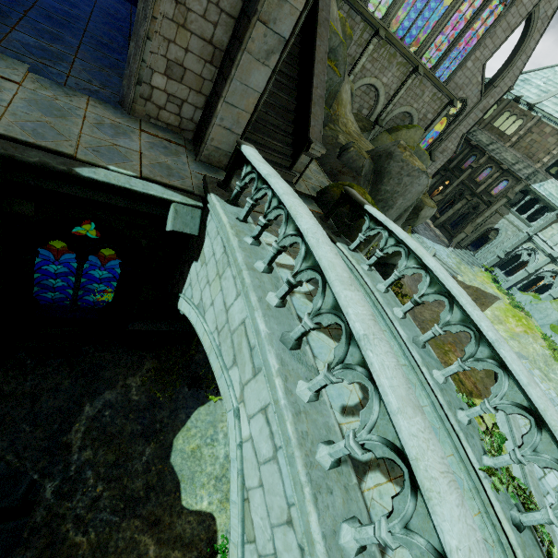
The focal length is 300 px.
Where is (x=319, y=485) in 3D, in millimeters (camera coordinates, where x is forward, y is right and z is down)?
(2943, 398, 2026)

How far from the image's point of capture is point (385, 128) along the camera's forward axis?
27.1 m

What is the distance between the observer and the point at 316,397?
11.5 ft

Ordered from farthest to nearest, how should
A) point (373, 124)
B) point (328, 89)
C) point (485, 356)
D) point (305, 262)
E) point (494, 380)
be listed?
1. point (373, 124)
2. point (494, 380)
3. point (328, 89)
4. point (485, 356)
5. point (305, 262)

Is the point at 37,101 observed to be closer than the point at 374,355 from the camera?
No

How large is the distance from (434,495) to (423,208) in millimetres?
14623

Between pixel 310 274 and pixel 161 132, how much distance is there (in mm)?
5943

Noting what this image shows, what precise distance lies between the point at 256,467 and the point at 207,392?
6847 mm

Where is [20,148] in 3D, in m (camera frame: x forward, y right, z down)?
(4.62, -4.12, -2.09)

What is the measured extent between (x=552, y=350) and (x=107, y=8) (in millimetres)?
37573

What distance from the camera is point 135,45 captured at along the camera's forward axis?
6.16 m

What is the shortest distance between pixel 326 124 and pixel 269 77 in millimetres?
7940

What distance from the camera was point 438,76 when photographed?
89.6 ft

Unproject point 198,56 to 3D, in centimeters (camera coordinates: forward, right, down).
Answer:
(648, -179, -497)

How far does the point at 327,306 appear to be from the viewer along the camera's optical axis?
3417mm

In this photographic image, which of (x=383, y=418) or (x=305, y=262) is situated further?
(x=305, y=262)

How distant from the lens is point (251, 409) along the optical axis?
4.05 m

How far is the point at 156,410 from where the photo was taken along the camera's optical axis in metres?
8.85

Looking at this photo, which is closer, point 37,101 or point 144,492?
point 37,101

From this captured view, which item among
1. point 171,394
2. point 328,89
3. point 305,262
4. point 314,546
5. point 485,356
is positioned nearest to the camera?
point 314,546

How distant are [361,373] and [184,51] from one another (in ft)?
24.3

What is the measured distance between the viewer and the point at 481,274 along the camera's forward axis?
111 ft

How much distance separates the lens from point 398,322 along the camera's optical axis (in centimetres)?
584
